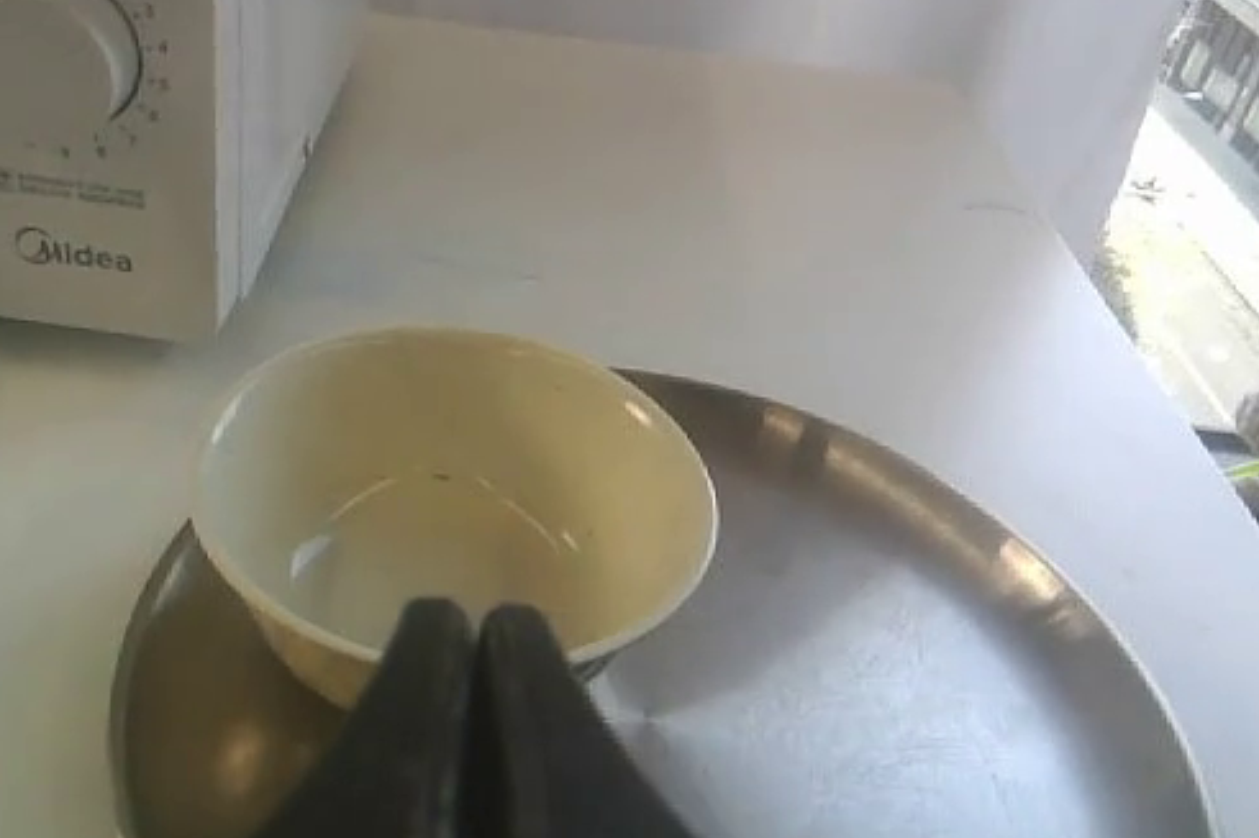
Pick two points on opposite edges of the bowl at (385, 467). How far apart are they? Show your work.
Physical span ≈ 12.1 cm
Edge pixels: (198, 539), (706, 475)
Apparent span = √((706 − 198)² + (539 − 475)²) = 512 px
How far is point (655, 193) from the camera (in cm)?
56.4
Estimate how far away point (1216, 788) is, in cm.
31.2
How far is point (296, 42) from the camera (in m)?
0.46
